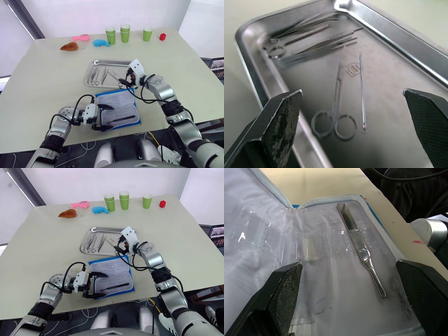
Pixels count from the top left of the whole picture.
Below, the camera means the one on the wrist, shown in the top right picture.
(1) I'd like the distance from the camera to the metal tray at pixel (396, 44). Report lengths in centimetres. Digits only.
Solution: 21.5
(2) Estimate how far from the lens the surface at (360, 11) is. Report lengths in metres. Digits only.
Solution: 0.254
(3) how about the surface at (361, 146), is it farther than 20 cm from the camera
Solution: no
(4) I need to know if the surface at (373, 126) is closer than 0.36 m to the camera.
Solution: yes
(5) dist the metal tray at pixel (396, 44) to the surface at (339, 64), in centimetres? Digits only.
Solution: 9.0
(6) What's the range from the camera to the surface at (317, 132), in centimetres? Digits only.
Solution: 13.8
